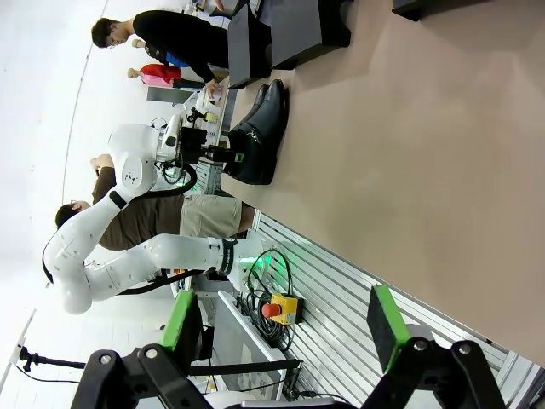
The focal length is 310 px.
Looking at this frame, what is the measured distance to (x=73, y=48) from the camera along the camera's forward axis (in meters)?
3.834

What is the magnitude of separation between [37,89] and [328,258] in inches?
208.47

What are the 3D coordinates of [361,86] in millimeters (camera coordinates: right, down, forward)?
(151, -213, 483)

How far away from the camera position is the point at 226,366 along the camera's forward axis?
2.055 ft

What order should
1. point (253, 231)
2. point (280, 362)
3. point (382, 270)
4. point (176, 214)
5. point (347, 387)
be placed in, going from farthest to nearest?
point (176, 214) → point (253, 231) → point (280, 362) → point (347, 387) → point (382, 270)

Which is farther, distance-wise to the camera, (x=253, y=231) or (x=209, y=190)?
(x=209, y=190)

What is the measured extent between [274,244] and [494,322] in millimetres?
804

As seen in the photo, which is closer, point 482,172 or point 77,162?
point 482,172

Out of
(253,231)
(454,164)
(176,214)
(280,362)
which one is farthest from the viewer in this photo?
(176,214)

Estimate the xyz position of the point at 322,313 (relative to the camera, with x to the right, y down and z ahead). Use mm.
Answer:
(124, 261, 743)

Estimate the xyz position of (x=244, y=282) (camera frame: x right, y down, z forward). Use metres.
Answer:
(-0.098, 0.247, 1.038)

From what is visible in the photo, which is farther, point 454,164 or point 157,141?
point 157,141

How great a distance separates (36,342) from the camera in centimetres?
216.7

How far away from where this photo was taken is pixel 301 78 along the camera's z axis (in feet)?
2.245

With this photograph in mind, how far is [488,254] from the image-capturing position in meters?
0.266

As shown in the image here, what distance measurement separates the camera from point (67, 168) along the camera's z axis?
165.33 inches

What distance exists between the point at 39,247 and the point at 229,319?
4.454 metres

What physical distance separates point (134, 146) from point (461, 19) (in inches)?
27.18

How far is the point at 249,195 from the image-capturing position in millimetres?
898

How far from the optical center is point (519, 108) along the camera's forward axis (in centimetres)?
23.6

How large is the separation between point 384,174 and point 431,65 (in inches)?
6.79

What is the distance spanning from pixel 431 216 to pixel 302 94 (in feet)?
1.461

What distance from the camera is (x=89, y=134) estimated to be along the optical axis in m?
4.371
